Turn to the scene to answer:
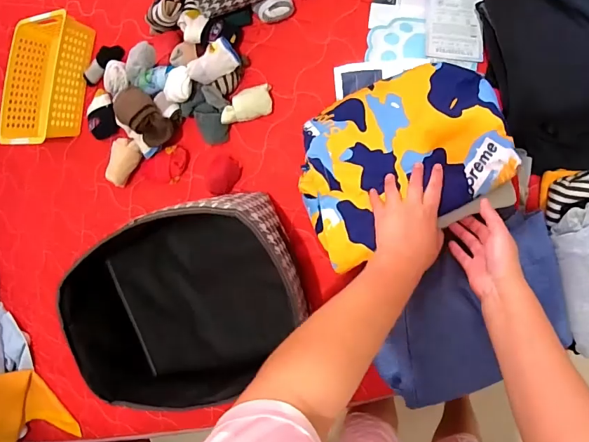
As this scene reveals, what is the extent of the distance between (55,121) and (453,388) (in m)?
0.867

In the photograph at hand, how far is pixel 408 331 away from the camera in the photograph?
1.893 ft

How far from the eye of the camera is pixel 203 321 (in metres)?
0.820

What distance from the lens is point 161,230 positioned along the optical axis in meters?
0.837

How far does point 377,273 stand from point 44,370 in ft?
3.446

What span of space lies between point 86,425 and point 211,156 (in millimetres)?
823

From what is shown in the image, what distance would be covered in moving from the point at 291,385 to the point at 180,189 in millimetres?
541

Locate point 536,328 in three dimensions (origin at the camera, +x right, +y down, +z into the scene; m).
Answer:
(0.248, 0.112, 0.386)

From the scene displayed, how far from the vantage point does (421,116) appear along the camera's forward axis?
1.921ft

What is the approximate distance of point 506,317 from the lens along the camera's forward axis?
0.414m

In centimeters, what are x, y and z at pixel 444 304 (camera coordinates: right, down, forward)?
(20.6, 11.6, 56.3)

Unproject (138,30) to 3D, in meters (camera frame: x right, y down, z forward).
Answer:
(-0.343, -0.390, 0.797)

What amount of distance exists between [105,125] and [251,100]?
33.2 cm

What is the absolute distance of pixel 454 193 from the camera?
0.533 meters

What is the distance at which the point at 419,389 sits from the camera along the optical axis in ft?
1.854

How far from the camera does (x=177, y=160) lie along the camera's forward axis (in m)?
0.786

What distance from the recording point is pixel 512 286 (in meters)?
0.427
